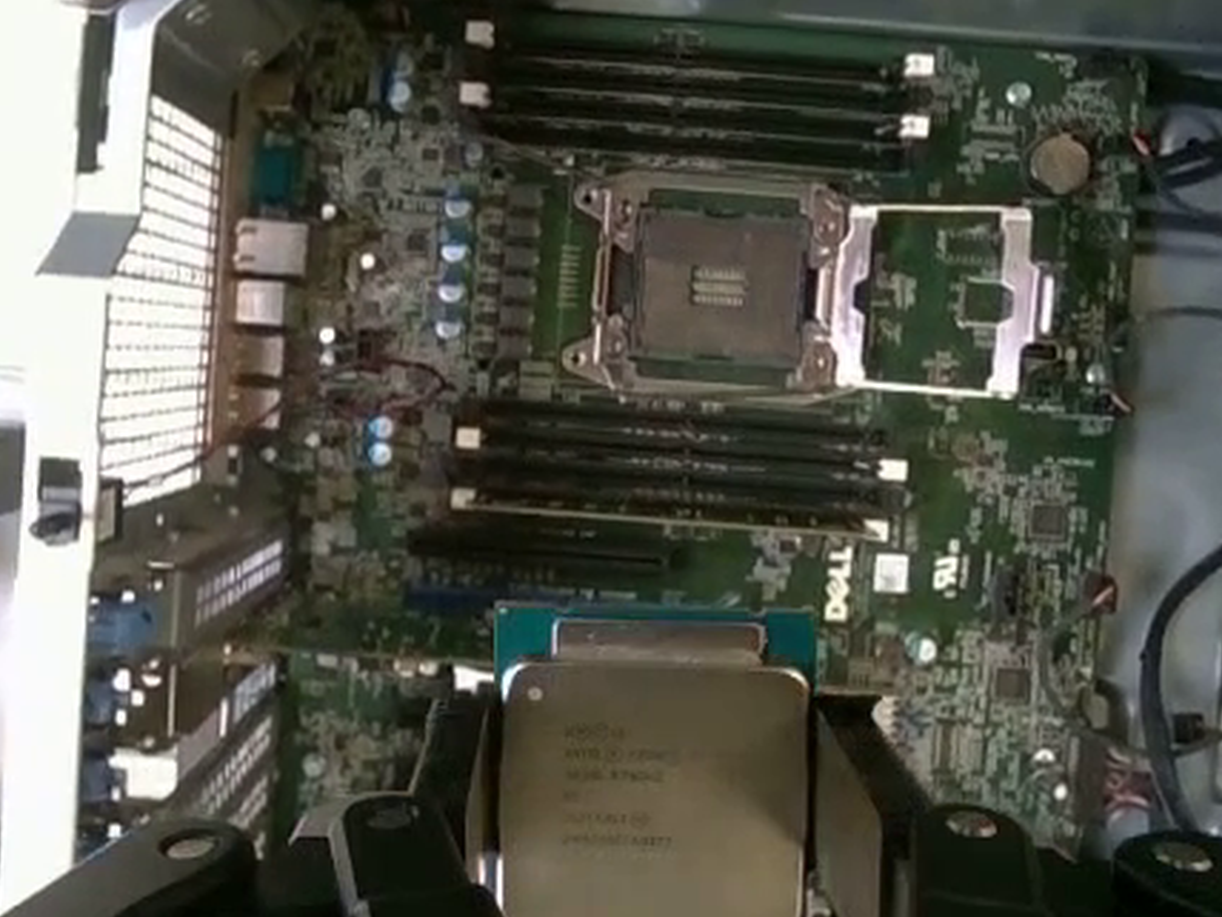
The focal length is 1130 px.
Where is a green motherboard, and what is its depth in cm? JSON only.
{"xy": [686, 315], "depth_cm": 39.1}
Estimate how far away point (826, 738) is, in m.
0.150
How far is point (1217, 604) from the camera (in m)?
0.410
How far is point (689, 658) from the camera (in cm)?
15.8
